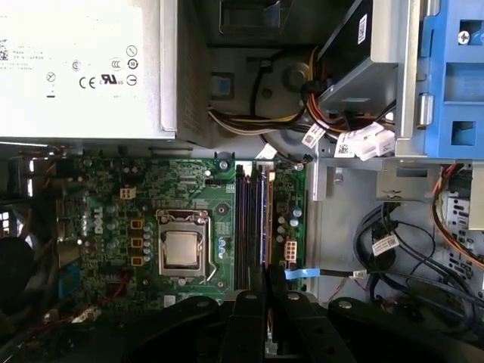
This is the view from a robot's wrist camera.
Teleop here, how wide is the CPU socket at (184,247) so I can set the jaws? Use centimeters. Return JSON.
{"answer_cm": 5}
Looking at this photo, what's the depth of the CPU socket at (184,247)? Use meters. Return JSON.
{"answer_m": 0.29}
